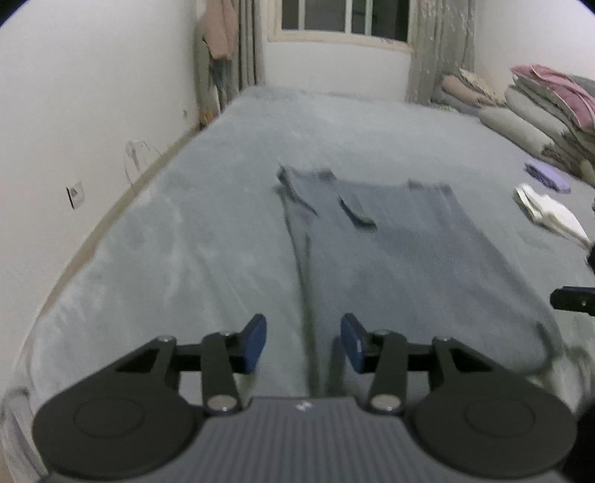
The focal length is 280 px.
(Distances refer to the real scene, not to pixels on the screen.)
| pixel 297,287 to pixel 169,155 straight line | 1.799 meters |
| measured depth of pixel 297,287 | 0.249 meters |
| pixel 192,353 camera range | 0.081 meters |
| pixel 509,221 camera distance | 0.397 meters |
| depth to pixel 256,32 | 1.792 meters |
